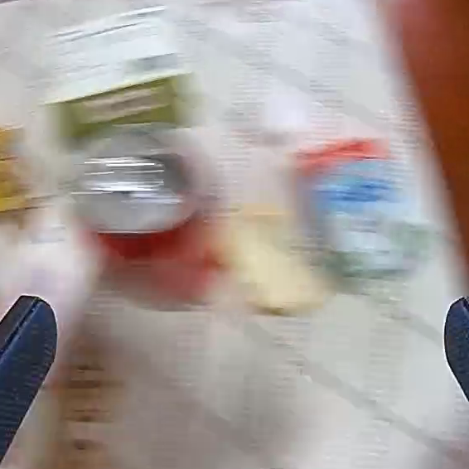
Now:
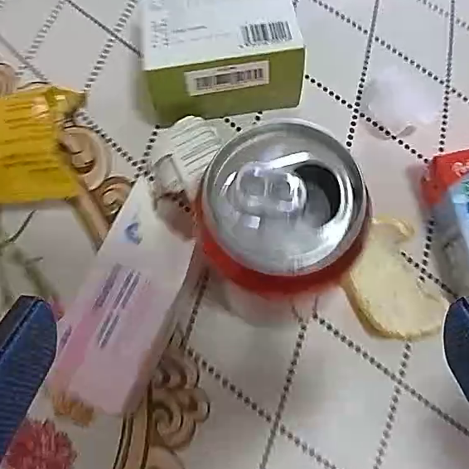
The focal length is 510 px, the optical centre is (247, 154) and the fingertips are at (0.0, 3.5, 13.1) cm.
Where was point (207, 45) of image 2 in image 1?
[105, 78]
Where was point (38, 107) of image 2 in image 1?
out of view
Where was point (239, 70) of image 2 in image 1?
[130, 97]
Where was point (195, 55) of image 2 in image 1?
[95, 87]
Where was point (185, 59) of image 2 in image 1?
[86, 91]
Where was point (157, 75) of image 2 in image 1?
[67, 107]
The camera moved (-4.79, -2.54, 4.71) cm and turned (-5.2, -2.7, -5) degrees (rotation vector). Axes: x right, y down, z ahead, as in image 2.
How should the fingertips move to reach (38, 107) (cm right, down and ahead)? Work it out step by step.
In image 1: out of view, so can't triangulate
Depth by eye: about 27.0 cm
Right of the camera: about -11.8 cm
Down from the camera: about -2.7 cm
From the fingertips = (right, down, depth) - fingertips = (-11.8, -2.7, 27.0) - (0.0, 3.5, 13.1) = (-11.8, -6.2, 13.9) cm
Would the fingertips close on that exact spot? no
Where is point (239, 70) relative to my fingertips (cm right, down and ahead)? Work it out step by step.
In image 1: (130, 97)
Lens distortion: small
Without the rotation = (130, 97) rotated by (5.2, 2.7, 5) degrees = (161, 41)
Parallax in x = 161 - 239 = -78 px
Pixels from centre = 161 - 247 = -86 px
Depth = (focal length * move right - pixels from centre * move ahead) / parallax = (510 * (-4.79) - (-86) * 4.71) / (-78) = (-2442.9 - (-405.06)) / (-78) = -2037.84 / (-78) = 26.1 cm
Right of the camera = (x - centre x) * depth / focal length = (239 - 247) * 26.1 / 510 = -0.4 cm
Down from the camera = (y - centre y) * depth / focal length = (70 - 154) * 26.1 / 510 = -4.3 cm
From the fingertips = (right, down, depth) - fingertips = (-0.4, -4.3, 26.1) - (0.0, 3.5, 13.1) = (-0.4, -7.8, 13.0) cm
Would the fingertips close on that exact spot? no
